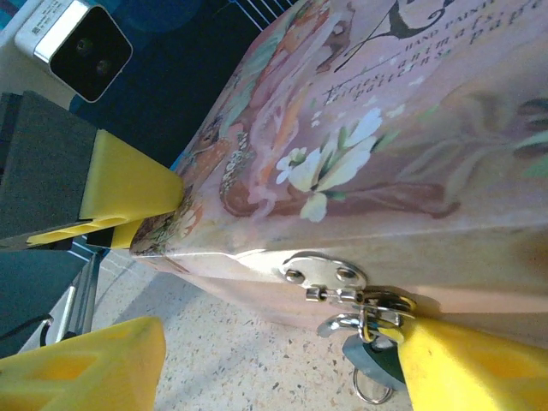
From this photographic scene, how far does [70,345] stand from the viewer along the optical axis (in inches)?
2.90

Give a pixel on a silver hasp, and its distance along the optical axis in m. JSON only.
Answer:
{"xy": [330, 273], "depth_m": 0.076}

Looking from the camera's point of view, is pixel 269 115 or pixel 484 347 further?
pixel 269 115

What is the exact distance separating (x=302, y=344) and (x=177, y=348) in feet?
0.400

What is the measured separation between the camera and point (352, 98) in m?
0.091

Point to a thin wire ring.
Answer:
(370, 396)

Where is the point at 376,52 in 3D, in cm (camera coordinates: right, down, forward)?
(2.9, -4.5, 9.5)

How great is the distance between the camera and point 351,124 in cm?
8.4

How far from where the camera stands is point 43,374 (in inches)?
2.65

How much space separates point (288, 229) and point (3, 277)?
0.704 meters

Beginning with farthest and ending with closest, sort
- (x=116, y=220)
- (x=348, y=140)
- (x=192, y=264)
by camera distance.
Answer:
(x=116, y=220) > (x=192, y=264) > (x=348, y=140)

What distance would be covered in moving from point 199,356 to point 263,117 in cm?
16.8

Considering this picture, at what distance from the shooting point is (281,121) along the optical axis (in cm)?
11.6

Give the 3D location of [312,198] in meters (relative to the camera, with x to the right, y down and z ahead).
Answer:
(0.009, -0.003, 0.079)

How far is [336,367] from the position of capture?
146 millimetres

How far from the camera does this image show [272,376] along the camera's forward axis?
16.8cm

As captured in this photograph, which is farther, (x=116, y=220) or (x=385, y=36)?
(x=116, y=220)

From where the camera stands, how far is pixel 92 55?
0.583 ft

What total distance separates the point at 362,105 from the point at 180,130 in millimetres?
590

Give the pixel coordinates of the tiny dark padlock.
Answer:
(370, 357)
